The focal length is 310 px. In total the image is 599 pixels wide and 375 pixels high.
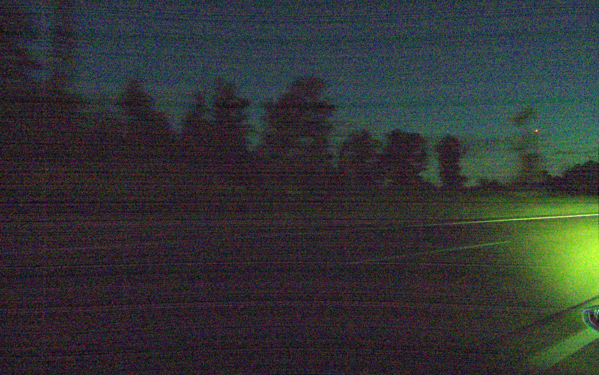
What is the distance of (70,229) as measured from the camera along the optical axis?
303 inches

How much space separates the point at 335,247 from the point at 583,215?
2062 cm

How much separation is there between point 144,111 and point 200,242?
52394 mm

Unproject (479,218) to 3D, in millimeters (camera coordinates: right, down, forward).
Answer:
(9067, 1428, 15696)

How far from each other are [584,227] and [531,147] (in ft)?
38.8

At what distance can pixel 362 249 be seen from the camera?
738cm

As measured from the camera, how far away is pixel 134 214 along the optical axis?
27.9 ft

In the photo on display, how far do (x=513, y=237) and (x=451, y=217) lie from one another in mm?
5801

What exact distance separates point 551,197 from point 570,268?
20.3 meters

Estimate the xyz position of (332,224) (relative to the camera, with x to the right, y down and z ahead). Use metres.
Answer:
(1.16, 1.26, 11.69)

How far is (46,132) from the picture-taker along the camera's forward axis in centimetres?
3439

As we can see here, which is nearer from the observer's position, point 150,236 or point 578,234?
point 150,236

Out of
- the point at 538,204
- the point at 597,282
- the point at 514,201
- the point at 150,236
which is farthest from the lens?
the point at 538,204

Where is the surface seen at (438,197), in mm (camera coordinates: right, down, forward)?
(6787, 351, 15232)

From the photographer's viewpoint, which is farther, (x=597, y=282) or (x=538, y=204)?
(x=538, y=204)

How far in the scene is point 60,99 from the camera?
132 ft

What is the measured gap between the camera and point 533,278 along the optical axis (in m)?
5.30

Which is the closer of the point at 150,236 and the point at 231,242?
the point at 231,242

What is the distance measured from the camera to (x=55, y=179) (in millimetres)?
24771

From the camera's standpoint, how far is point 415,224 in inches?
496

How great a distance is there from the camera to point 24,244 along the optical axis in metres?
7.00

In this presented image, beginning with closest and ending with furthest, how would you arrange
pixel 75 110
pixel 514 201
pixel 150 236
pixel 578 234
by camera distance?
pixel 150 236 → pixel 578 234 → pixel 514 201 → pixel 75 110

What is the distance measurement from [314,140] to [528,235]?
1834 inches
